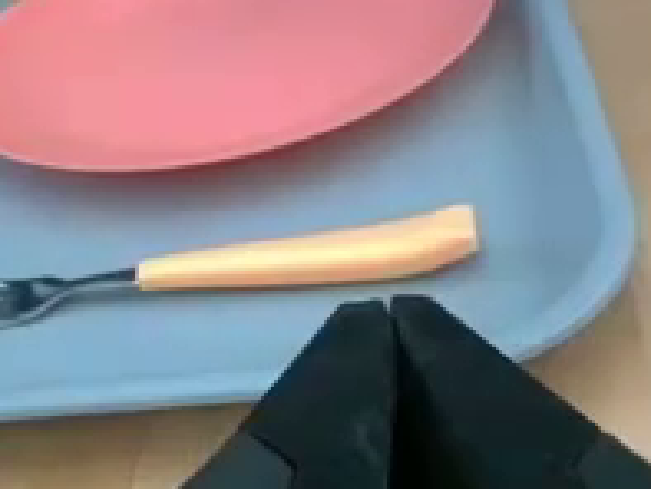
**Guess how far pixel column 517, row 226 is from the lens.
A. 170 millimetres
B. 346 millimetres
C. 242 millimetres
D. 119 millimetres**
B

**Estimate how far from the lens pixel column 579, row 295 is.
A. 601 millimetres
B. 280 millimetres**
B

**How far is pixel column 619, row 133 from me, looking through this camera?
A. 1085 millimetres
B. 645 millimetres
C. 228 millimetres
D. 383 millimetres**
D

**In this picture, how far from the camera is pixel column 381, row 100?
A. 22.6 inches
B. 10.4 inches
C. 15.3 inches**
C

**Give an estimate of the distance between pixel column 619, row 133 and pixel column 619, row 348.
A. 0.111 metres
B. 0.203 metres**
A

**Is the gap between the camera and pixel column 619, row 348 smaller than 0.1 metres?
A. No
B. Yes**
A

